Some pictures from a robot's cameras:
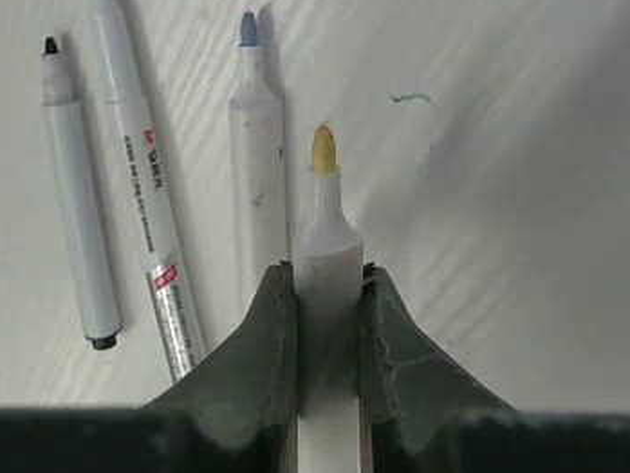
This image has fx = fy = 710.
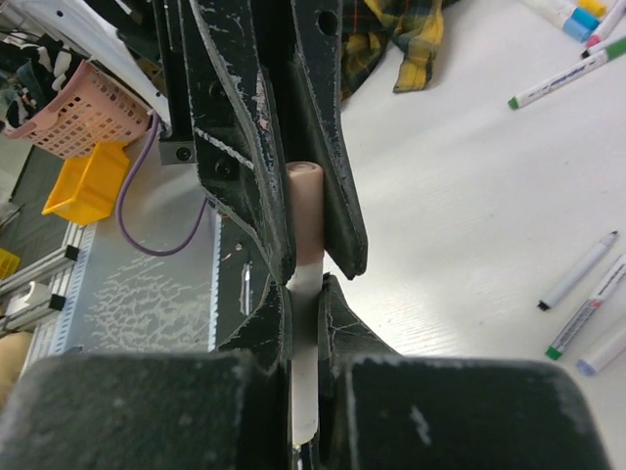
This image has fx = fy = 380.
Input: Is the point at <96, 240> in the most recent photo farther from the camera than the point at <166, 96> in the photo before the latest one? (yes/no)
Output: Yes
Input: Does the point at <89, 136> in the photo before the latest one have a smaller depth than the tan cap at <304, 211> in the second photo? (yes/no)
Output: No
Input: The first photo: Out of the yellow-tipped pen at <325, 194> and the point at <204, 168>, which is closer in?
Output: The yellow-tipped pen at <325, 194>
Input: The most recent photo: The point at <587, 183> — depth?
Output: 0.335 m
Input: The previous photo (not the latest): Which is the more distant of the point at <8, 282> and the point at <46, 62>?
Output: The point at <8, 282>
